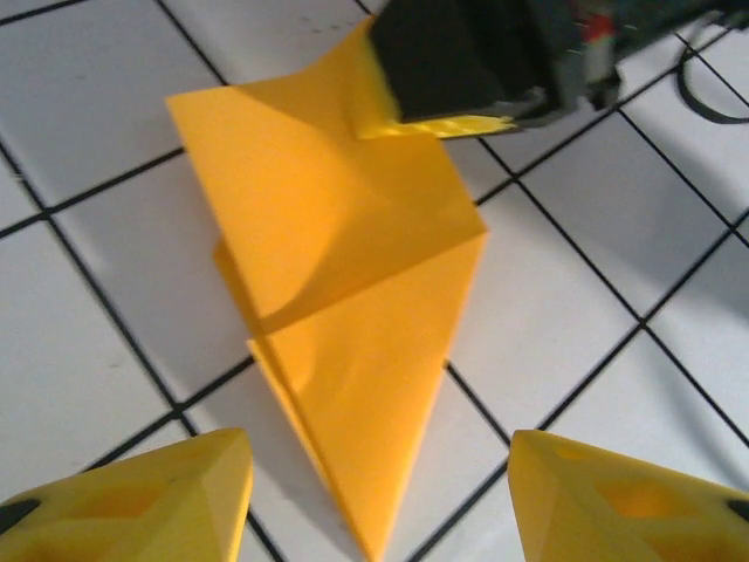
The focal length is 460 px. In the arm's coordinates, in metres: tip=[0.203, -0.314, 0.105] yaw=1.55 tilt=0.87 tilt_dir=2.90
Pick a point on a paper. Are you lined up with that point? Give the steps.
Paper: at (351, 269)
Spot straight below the gripper: (323, 460)
Error right in the image ≈ 0.008 m
Error up in the image ≈ 0.070 m
Image right, in the arm's axes = (cos(yaw), sin(yaw)) = (cos(1.55), sin(1.55)) = (0.021, 1.000)
Image up, in the arm's axes = (-sin(yaw), cos(yaw)) = (-1.000, 0.021)
Move = error right × image right + error up × image up = 0.008 × (0.021, 1.000) + 0.070 × (-1.000, 0.021) = (-0.070, 0.009) m
Target = tip + move = (0.203, -0.314) + (-0.070, 0.009) = (0.133, -0.305) m
Distance to move = √((-0.070)² + 0.009²) = 0.071 m
Lined up (within 0.02 m)? 0.071 ≥ 0.02, so no
